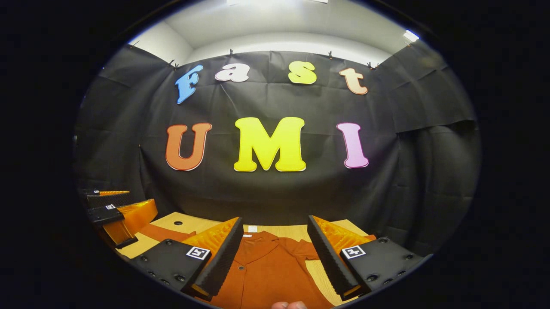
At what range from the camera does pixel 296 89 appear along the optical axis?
0.751 meters

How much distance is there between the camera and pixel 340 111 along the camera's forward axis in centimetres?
75.2

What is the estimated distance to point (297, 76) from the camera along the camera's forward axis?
762 mm

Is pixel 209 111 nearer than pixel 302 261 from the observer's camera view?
No

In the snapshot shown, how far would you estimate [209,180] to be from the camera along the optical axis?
67.7 cm

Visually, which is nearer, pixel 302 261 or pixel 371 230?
pixel 302 261

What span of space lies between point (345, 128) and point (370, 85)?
57.7cm

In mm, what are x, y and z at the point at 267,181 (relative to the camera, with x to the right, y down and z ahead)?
(-44, 136, 689)

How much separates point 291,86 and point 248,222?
0.956 metres

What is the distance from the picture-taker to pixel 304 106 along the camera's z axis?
742 mm

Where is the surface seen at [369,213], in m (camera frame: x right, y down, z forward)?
(0.629, 0.425, 0.695)

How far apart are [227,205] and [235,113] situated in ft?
1.911

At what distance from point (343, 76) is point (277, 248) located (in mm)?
1281

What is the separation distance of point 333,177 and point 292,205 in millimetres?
276

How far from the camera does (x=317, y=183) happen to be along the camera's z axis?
0.693 m

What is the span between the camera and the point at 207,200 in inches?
26.74

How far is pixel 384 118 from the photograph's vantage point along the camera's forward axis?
73.7 centimetres

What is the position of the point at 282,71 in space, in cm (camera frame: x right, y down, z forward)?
(4.3, -66.0, 75.2)

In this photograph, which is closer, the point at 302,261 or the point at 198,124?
the point at 302,261

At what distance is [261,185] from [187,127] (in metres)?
0.563

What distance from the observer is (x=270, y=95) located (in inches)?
29.05
